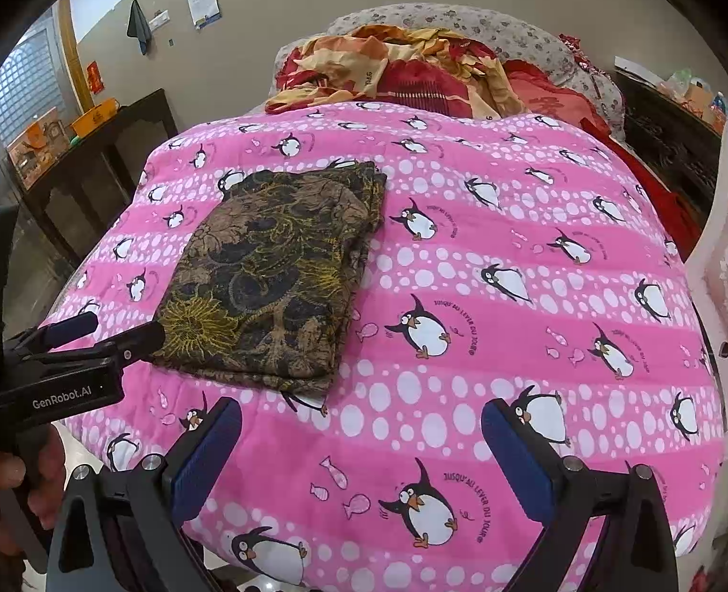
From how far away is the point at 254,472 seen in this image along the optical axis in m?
0.17

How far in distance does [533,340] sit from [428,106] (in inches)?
28.90

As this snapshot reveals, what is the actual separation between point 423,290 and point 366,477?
0.541ft

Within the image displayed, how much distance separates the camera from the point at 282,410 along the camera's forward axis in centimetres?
20.1

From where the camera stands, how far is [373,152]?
1.220 ft

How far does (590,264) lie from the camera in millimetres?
258

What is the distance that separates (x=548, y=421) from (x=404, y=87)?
33.52 inches

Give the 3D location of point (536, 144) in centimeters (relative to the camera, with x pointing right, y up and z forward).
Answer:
(30.0, 26.9, 39.6)

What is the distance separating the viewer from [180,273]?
290mm

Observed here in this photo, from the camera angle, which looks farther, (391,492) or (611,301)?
(611,301)

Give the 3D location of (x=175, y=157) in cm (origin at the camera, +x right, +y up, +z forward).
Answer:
(-37.9, 28.7, 45.6)

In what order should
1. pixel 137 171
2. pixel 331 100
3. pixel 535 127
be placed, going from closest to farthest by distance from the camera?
pixel 535 127 < pixel 331 100 < pixel 137 171

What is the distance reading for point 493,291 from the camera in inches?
9.97

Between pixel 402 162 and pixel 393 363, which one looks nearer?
pixel 393 363

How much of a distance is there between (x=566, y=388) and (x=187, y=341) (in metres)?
0.34

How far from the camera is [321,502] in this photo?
156mm

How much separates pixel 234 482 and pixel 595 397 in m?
0.29

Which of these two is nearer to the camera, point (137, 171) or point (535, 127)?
point (535, 127)

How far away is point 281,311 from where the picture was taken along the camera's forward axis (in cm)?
22.7

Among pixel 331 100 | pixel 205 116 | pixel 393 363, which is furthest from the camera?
pixel 205 116

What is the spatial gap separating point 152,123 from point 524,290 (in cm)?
202.8

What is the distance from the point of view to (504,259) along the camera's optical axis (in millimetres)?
284

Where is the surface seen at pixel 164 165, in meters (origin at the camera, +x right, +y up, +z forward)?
(-0.413, 0.279, 0.462)
